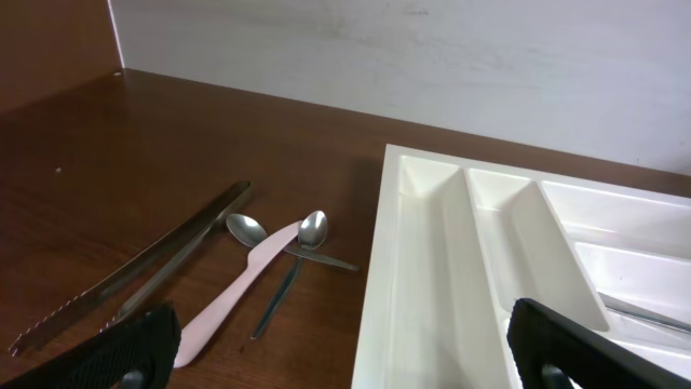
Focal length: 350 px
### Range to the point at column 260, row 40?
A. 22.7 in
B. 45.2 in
A.

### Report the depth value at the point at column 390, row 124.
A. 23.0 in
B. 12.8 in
A.

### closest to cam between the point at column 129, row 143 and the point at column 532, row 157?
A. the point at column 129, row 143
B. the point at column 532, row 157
A.

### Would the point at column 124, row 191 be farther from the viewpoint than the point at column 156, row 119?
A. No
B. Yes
A.

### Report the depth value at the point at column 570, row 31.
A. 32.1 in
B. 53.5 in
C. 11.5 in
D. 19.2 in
D.

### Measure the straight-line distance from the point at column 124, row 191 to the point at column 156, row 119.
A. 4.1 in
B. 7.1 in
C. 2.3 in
B.

